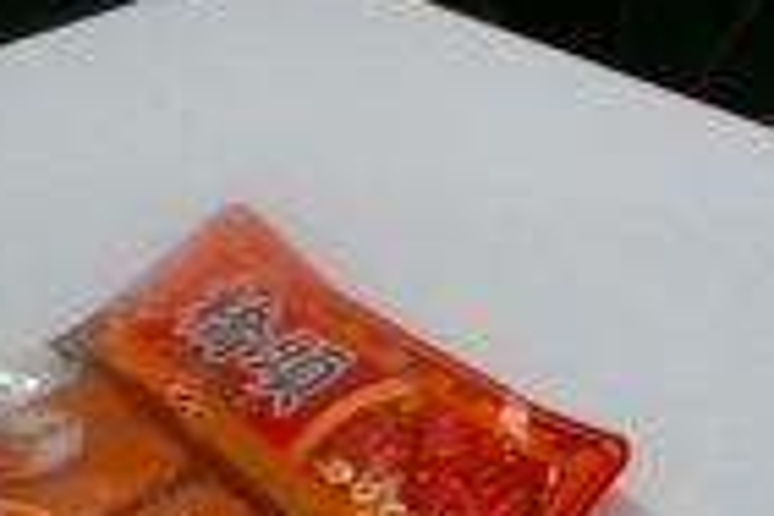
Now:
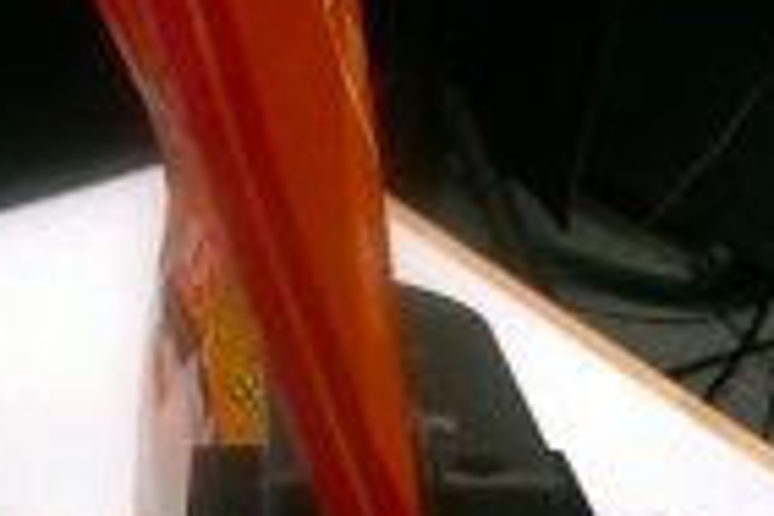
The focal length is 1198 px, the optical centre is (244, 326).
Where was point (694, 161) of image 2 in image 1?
[734, 24]
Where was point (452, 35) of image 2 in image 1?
out of view
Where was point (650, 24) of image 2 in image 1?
out of view
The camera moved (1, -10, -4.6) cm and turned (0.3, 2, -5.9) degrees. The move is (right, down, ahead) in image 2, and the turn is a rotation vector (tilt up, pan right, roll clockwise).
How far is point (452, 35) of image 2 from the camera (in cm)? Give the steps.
In image 1: out of view, so can't triangulate
Estimated depth: about 171.0 cm
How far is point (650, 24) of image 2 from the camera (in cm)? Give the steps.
In image 1: out of view, so can't triangulate
Estimated depth: about 151.6 cm
